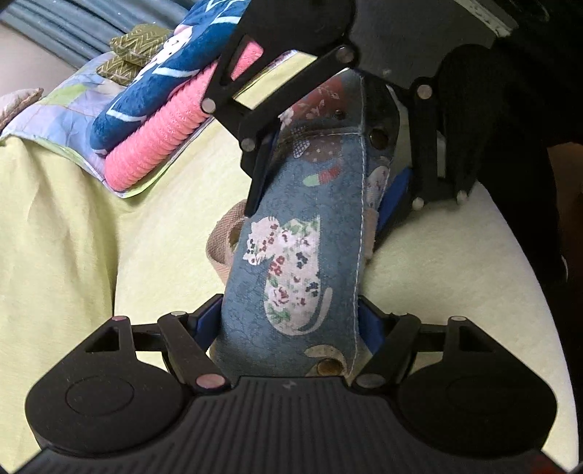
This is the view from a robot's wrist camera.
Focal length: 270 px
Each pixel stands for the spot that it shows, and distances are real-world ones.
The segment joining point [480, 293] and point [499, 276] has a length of 0.6 in.
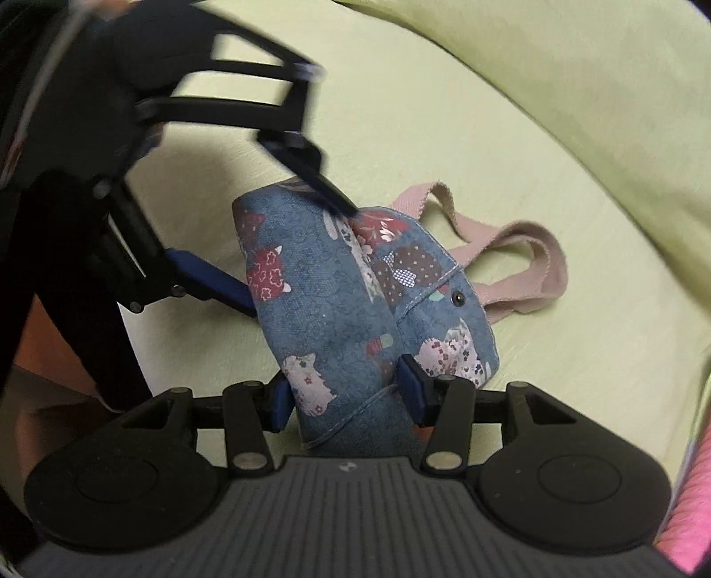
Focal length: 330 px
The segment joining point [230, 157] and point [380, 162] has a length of 5.9 in.
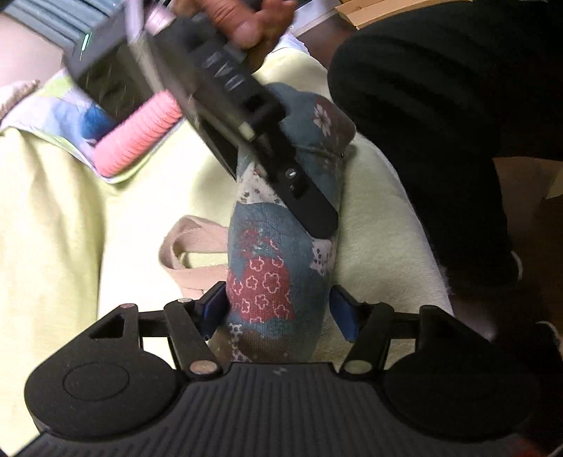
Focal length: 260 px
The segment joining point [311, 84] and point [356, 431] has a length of 14.5 in.
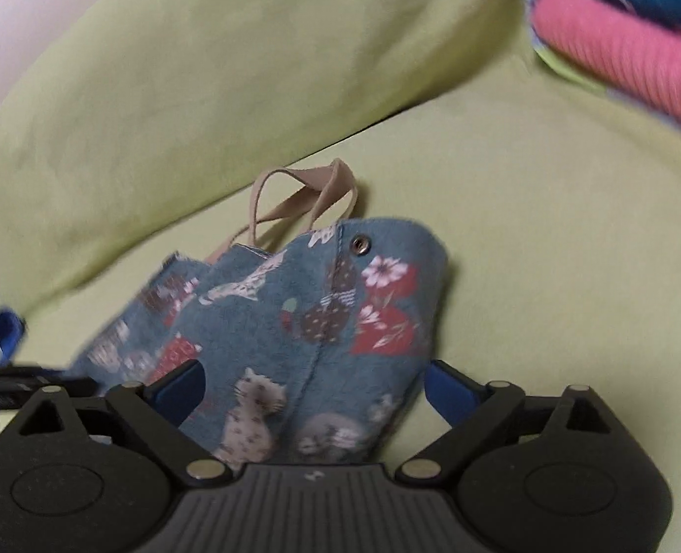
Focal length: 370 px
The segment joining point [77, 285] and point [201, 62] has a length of 22.0 in.
